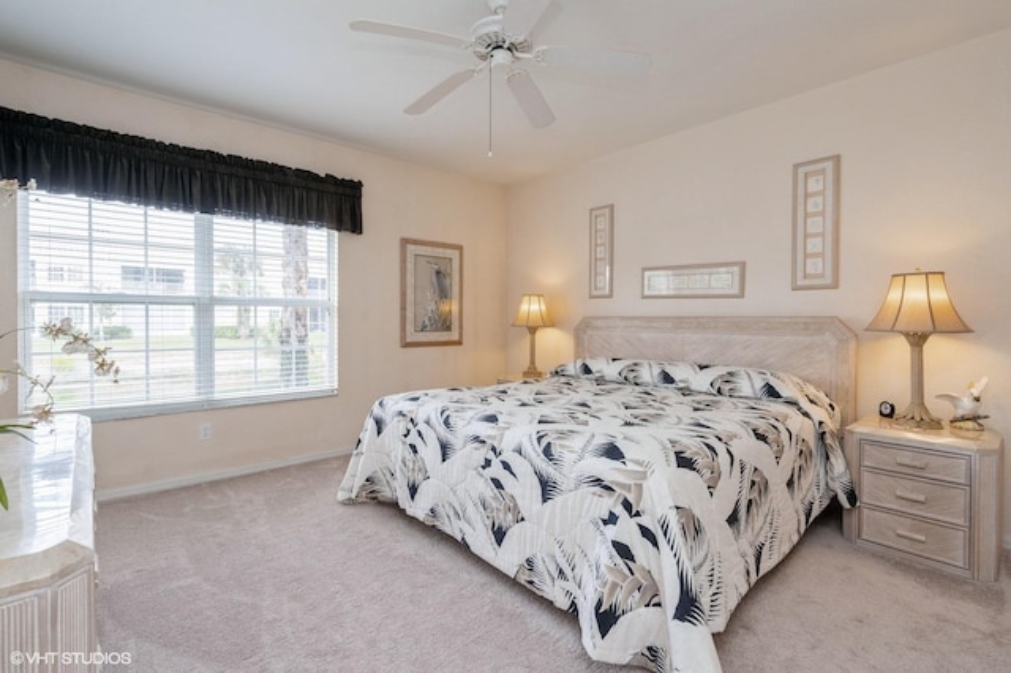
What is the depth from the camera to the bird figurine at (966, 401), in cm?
240.6
